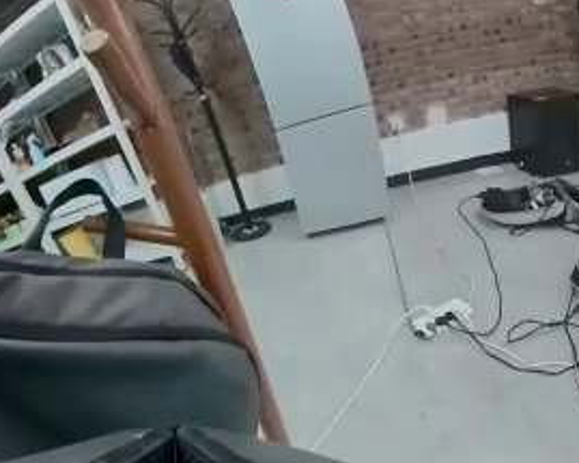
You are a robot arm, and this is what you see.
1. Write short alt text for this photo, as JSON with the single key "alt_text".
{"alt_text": "A tilted view of a room with a dark bag in the foreground, a pale fridge against the wall, and cables trailing across a grey floor."}
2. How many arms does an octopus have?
Eight
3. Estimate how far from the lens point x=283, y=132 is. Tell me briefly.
5.6 ft, roughly.
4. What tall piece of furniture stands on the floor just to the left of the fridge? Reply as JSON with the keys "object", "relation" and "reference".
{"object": "coat rack", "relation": "left of", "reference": "fridge"}
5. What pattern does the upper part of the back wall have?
Brown brickwork
